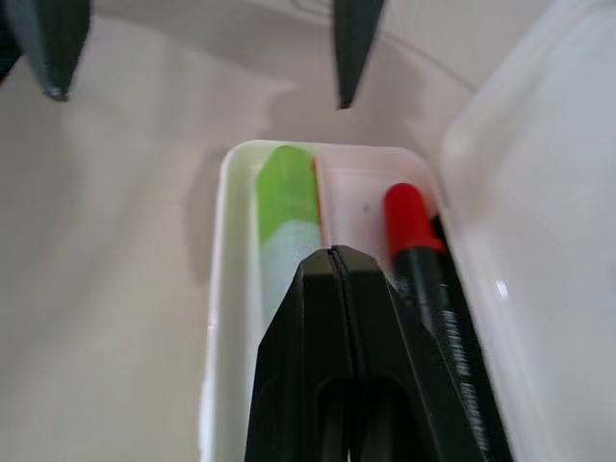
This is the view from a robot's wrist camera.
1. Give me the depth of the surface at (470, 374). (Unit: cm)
12.2cm
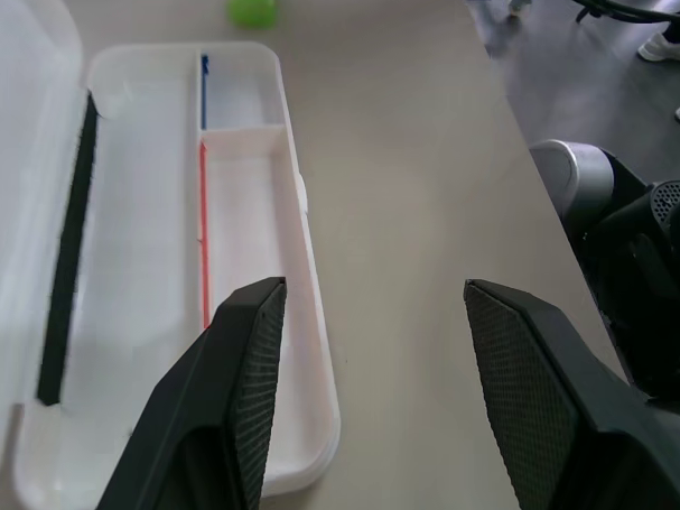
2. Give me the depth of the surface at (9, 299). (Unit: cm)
12.1cm
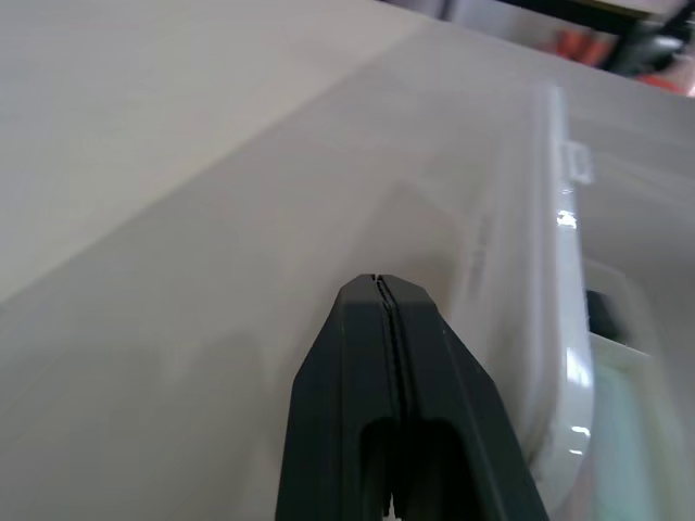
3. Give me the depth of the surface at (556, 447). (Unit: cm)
6.9cm
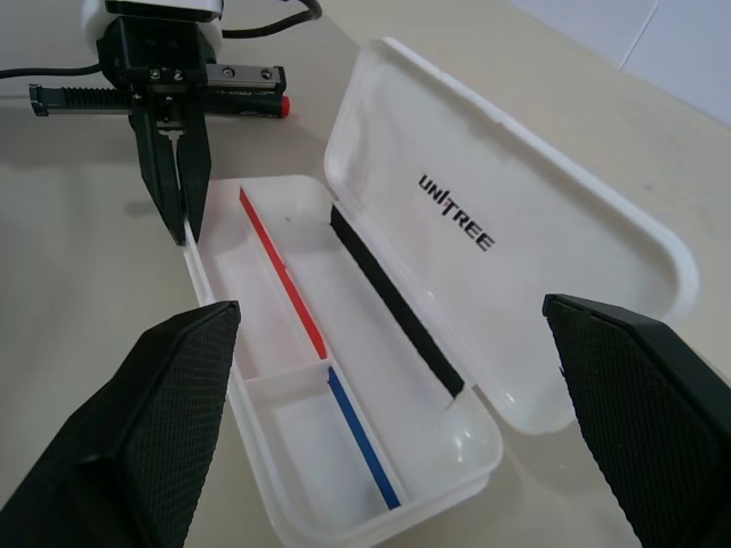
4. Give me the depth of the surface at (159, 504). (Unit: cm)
6.3cm
